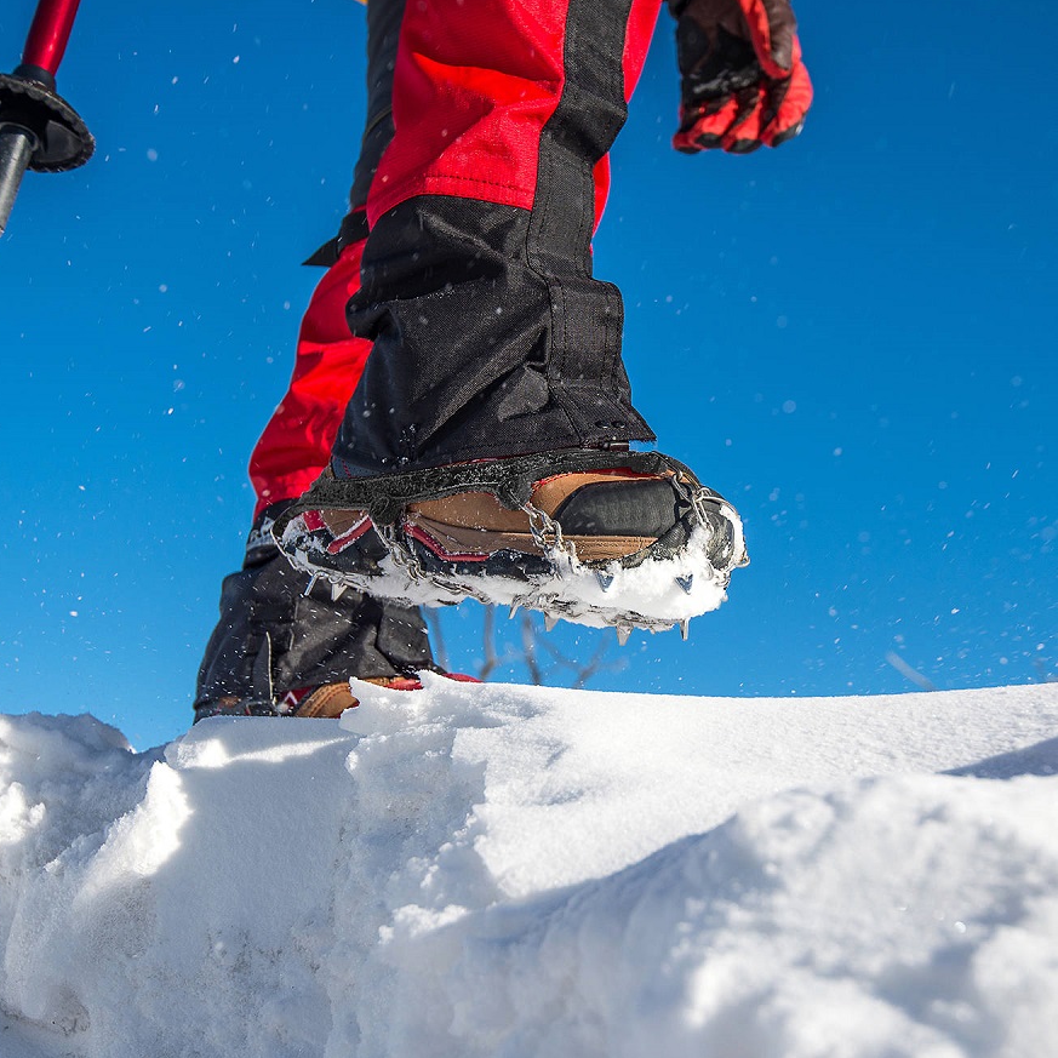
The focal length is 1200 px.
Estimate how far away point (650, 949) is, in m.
0.43
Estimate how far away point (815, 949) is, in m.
0.41
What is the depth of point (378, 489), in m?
0.77
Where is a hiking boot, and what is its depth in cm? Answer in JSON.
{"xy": [526, 536], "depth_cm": 73.4}
